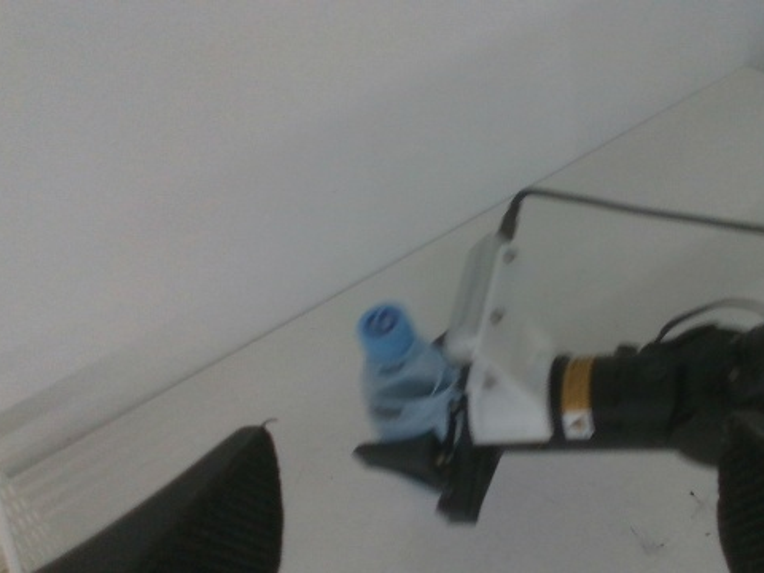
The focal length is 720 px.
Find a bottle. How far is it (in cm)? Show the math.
Position in the image: (409, 376)
Opposite edges: (361, 376), (453, 367)
Size in pixels = sqrt((453 - 361)^2 + (376 - 367)^2) = 92 px
Actual size: about 5.8 cm
Distance = focal length * actual size / size in pixels = 720 * 5.8 / 92 = 45.4 cm
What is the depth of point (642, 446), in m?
0.41
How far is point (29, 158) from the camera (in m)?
0.48
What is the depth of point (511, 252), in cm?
43.8
